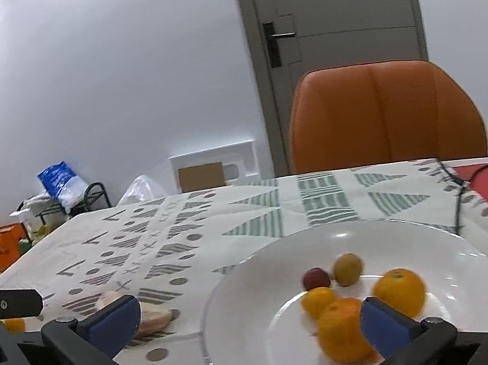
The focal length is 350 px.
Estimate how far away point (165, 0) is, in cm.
146.0
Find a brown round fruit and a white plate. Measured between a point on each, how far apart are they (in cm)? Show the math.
Brown round fruit: at (349, 266), depth ≈ 26.2 cm
White plate: at (257, 331), depth ≈ 23.6 cm
Gap across the image ≈ 8.5 cm
Depth gap = 26.2 - 23.6 = 2.6 cm
Straight-line distance = sqrt(gap across the image^2 + depth gap^2) = sqrt(8.5^2 + 2.6^2) = 8.9 cm
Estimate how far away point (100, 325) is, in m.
0.100
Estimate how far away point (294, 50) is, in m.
1.519
